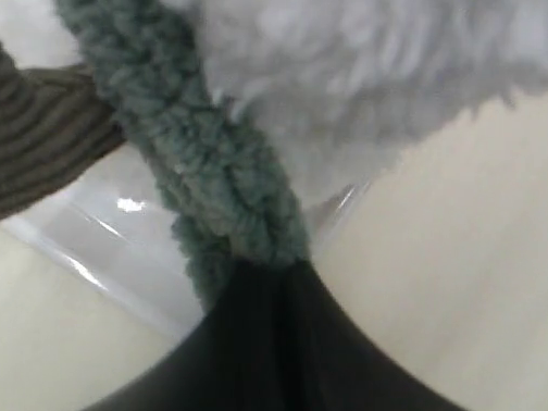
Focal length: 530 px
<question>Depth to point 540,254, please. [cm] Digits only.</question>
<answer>22.9</answer>
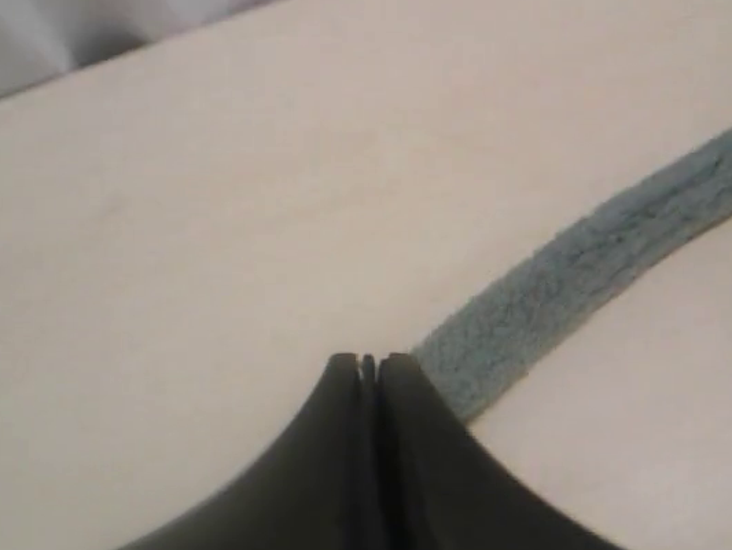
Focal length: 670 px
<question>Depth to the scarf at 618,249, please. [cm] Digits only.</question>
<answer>28.6</answer>
